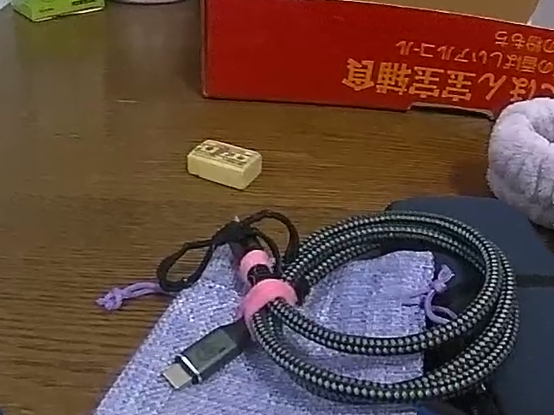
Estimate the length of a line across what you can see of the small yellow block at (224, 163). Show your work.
True span ~ 3.6 cm
Endpoints: (189, 153), (259, 173)
Span in pixels = sqrt((259 - 189)**2 + (173 - 153)**2) = 73 px
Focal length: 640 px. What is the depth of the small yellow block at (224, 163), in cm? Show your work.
Distance = focal length * true span / span in pixels = 640 * 3.6 / 73 = 31.6 cm
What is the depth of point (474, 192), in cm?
31.4
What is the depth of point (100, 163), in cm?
32.8
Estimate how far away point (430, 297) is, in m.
0.200
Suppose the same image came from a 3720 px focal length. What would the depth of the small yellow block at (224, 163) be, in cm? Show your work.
Distance = focal length * true span / span in pixels = 3720 * 3.6 / 73 = 183.5 cm
